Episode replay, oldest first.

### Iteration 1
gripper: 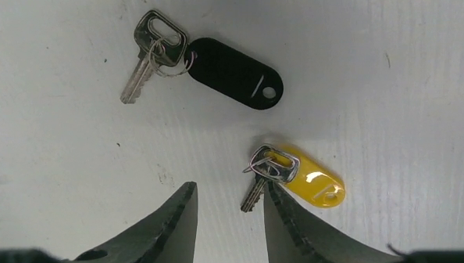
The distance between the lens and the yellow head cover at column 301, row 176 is 18 cm.
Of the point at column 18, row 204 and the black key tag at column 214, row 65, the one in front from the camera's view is the black key tag at column 214, row 65.
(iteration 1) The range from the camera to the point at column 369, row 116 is 16 cm.

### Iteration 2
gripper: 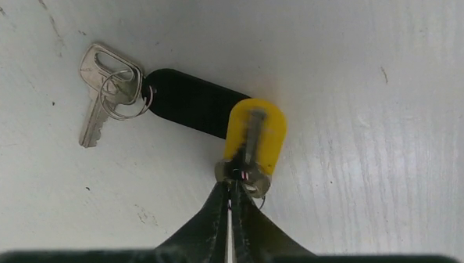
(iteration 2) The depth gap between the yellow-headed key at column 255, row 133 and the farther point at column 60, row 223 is 6 cm.
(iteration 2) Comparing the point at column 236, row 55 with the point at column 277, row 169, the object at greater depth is the point at column 277, row 169.
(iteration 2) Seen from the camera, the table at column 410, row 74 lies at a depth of 12 cm.
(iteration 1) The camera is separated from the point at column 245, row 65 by 15 cm.
